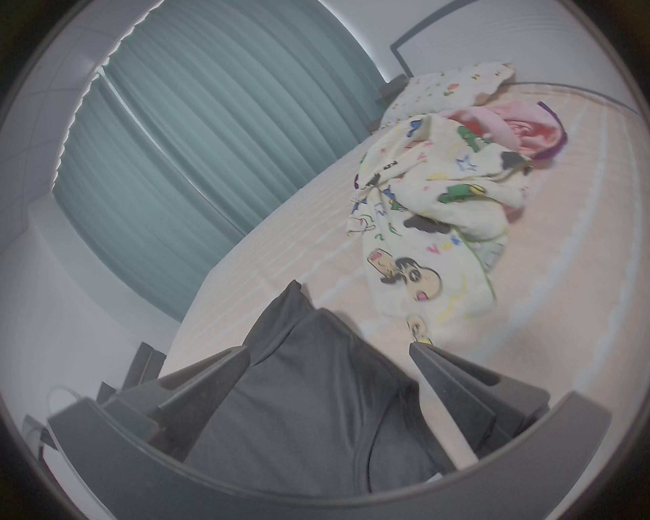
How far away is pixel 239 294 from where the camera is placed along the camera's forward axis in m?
0.46

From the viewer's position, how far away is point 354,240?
28.6 cm

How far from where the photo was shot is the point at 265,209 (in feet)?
4.51

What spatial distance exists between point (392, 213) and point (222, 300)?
587 mm

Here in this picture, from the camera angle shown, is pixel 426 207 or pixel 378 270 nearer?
pixel 426 207

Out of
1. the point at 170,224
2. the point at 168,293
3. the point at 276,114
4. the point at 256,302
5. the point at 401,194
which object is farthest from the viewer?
the point at 168,293

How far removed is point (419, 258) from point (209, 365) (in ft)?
0.51

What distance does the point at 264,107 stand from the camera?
38.13 inches

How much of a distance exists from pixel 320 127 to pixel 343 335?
4.759ft

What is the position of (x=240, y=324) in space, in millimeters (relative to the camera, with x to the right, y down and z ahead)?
(-179, 138, 339)

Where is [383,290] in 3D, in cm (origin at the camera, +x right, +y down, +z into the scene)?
(5.6, 3.0, 16.4)

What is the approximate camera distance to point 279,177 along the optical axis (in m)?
1.27

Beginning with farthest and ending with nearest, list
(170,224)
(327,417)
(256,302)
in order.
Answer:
(170,224) > (256,302) > (327,417)

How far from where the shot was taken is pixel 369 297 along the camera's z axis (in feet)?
0.64

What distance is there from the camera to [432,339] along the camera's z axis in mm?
120

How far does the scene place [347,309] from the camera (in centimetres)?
20.1

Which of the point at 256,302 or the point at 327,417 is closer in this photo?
the point at 327,417

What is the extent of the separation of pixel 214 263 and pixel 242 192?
2.596ft

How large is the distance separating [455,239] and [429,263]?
0.03 metres

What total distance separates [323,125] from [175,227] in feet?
5.11

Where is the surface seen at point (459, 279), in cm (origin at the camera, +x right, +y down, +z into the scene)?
(10.1, 1.4, 11.1)

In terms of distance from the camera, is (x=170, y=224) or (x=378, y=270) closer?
(x=378, y=270)

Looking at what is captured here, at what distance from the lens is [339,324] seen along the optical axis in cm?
16.9
